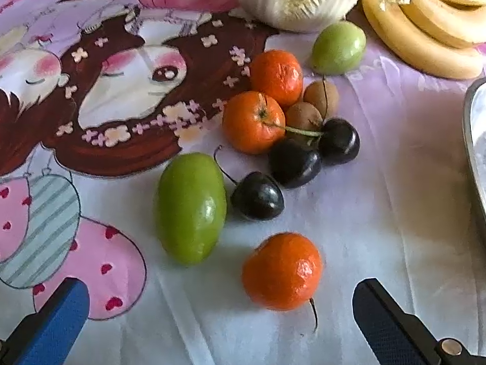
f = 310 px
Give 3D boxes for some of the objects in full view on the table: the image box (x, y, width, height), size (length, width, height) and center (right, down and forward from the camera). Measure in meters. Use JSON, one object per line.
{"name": "green oval fruit", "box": [155, 153, 72, 112], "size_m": [0.051, 0.033, 0.026], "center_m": [-0.025, 0.014, 0.150]}
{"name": "dark cherry", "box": [231, 171, 54, 49], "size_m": [0.023, 0.023, 0.016], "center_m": [0.007, 0.010, 0.161]}
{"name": "dark cherry", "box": [317, 118, 43, 46], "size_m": [0.025, 0.023, 0.016], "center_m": [0.058, -0.024, 0.182]}

